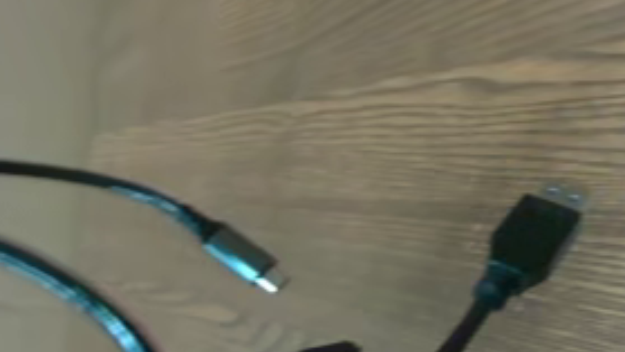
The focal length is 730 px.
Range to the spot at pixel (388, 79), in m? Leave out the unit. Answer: 0.446
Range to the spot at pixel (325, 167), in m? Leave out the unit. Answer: 0.491
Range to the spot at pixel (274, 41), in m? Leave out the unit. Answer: 0.578
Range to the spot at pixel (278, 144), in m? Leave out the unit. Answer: 0.548
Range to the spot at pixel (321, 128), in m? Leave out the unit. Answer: 0.503
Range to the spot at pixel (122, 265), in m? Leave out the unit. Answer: 0.805
